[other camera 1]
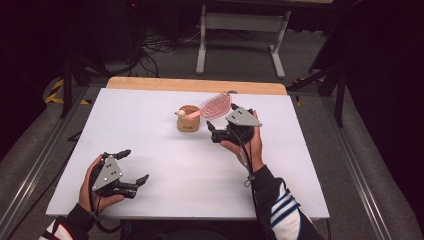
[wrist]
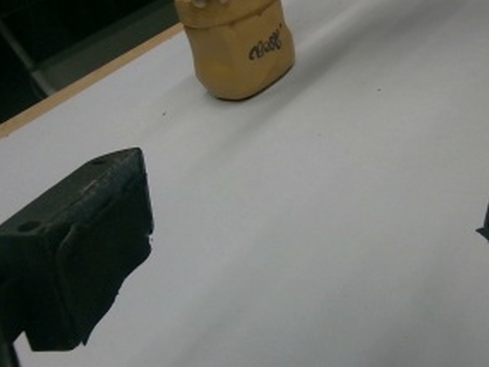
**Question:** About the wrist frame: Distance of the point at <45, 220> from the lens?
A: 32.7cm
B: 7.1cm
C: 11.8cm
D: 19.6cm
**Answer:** B: 7.1cm

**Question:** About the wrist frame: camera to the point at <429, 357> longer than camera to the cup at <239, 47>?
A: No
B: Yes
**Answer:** A: No

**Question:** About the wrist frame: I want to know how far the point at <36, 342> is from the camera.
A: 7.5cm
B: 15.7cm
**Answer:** A: 7.5cm

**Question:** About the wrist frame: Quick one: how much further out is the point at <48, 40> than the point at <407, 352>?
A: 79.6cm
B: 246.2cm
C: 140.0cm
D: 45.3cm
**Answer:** C: 140.0cm

